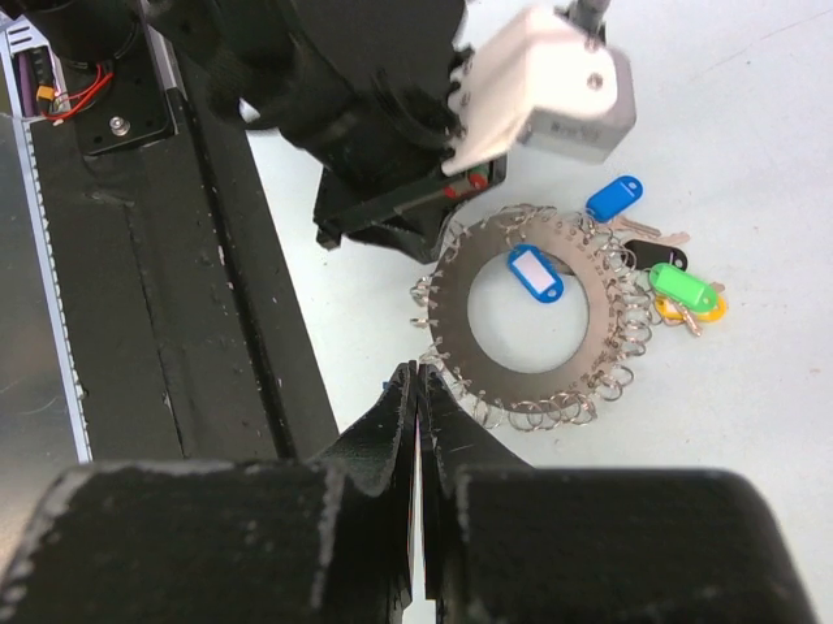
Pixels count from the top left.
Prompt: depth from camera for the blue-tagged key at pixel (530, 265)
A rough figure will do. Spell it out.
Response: thirty-six centimetres

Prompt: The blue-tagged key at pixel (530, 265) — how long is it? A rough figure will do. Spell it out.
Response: five centimetres

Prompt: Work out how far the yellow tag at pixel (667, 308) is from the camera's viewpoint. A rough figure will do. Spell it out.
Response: thirty-six centimetres

